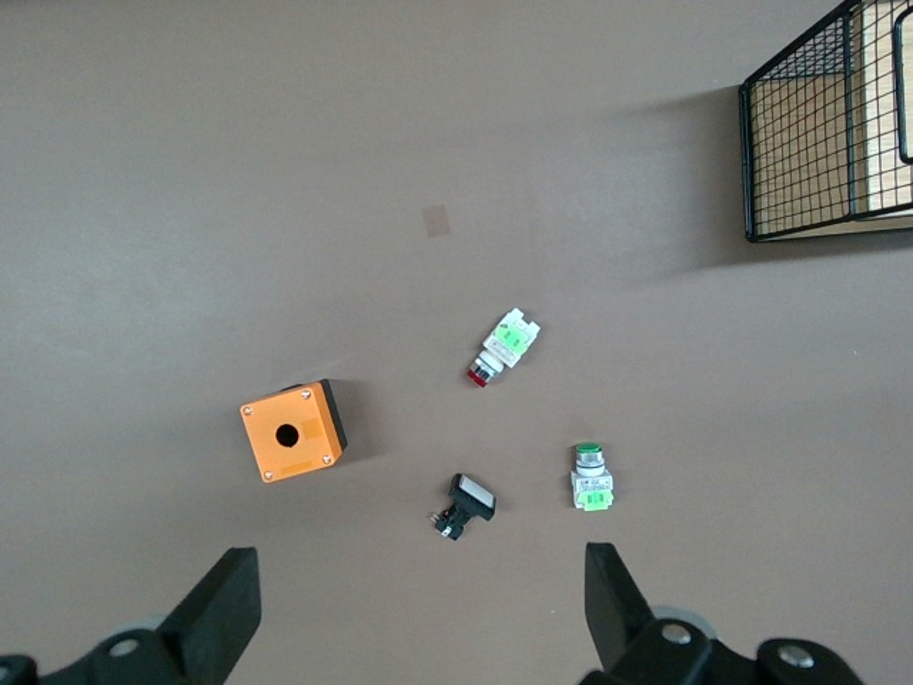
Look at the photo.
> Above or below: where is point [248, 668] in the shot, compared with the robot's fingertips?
below
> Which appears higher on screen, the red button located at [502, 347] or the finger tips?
the red button located at [502, 347]
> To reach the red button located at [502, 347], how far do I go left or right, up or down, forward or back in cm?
5.1 cm right, 3.0 cm up, 38.3 cm forward
